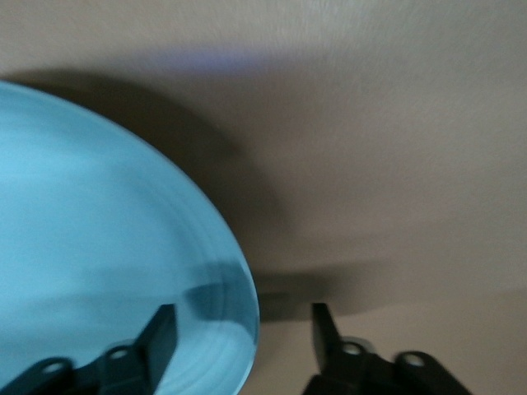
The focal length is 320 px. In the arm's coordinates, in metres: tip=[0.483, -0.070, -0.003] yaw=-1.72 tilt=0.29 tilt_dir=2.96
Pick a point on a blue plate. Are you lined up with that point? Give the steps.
Blue plate: pixel (110, 236)
Where the gripper would land: (244, 314)
Offset right in the picture ≈ -0.060 m
Offset up in the picture ≈ 0.046 m
Picture right, in the arm's axes = (cos(yaw), sin(yaw)) = (cos(-1.72), sin(-1.72)) = (-0.149, -0.989)
Picture up, in the arm's axes = (-sin(yaw), cos(yaw)) = (0.989, -0.149)
Move = offset right * picture right + offset up * picture up = -0.060 * (-0.149, -0.989) + 0.046 * (0.989, -0.149) = (0.054, 0.052) m
Target = tip + move = (0.483, -0.070) + (0.054, 0.052) = (0.537, -0.018) m
Length of the move = sqrt(0.054^2 + 0.052^2) = 0.075 m
Lined up (within 0.02 m)? 0.075 >= 0.02, so no
